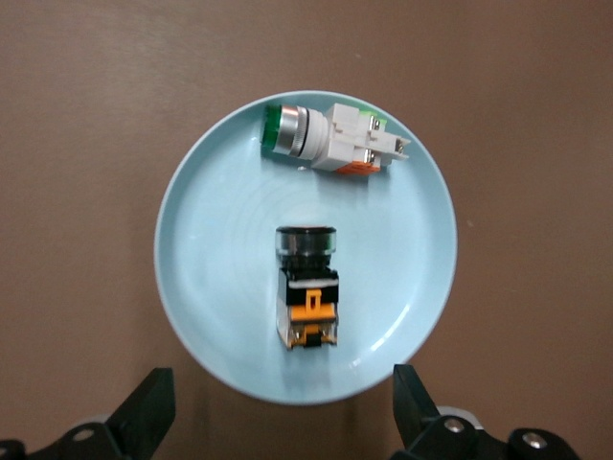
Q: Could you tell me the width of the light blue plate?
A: Looks like 18.5 centimetres.
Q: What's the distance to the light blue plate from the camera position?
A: Its depth is about 21.9 centimetres.
